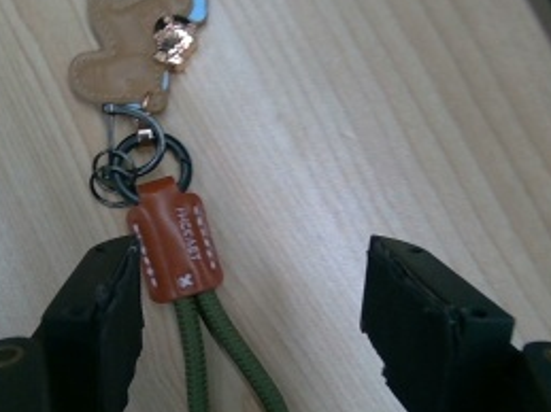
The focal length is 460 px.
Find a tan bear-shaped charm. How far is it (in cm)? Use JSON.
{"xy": [128, 37], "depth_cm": 16.2}
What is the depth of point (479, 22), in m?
0.165
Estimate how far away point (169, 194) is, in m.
0.151
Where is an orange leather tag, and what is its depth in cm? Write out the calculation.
Position in the image: (177, 245)
Endpoints: (156, 181), (189, 293)
Size in the image = sqrt((189 - 156)^2 + (293 - 181)^2) = 117 px
Real size: about 3.8 cm
Depth = focal length * real size / size in the image = 460 * 3.8 / 117 = 14.9 cm
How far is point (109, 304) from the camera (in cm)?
7.5
